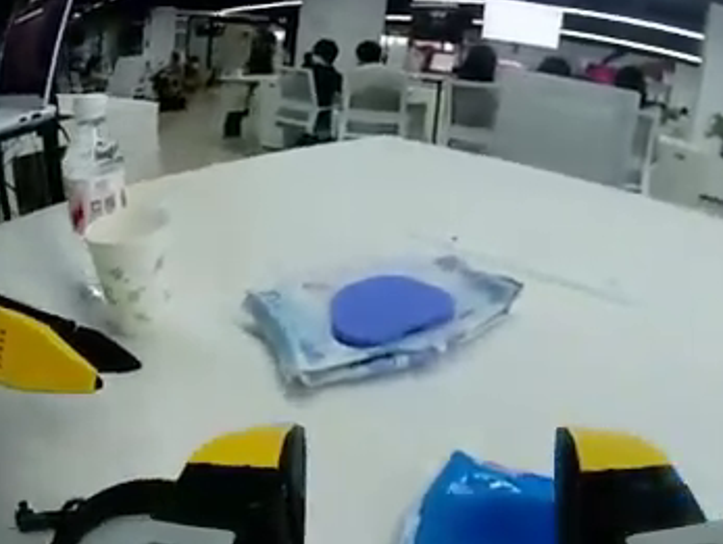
Q: The spot at <65, 232> or the spot at <94, 78>, farther from camera?
A: The spot at <94, 78>.
Q: Would the spot at <515, 520> be more than 30 cm from the camera in this shot?
A: No.
Q: What's the length of the vector from the spot at <534, 42> to the spot at <332, 167>? No need to be exact.
A: 278 cm.
